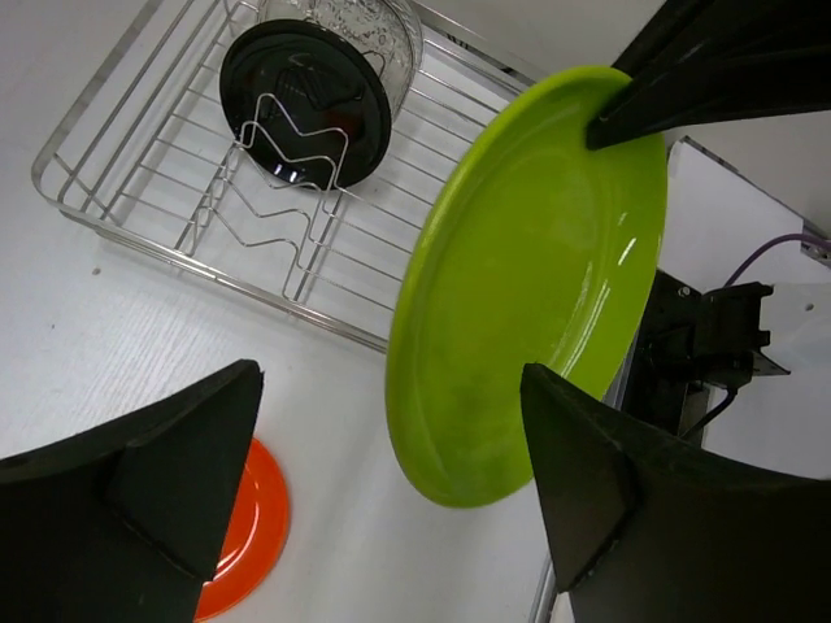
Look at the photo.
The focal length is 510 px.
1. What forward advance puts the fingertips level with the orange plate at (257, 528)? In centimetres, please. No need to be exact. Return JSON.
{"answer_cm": 5}
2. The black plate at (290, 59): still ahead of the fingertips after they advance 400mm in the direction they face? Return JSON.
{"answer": false}
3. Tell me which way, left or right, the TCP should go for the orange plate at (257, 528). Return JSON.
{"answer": "left"}
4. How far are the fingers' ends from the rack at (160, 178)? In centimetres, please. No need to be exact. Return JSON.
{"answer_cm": 41}
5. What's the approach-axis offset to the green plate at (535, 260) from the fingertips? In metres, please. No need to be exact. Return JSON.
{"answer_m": 0.06}
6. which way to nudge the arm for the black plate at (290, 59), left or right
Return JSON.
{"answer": "left"}
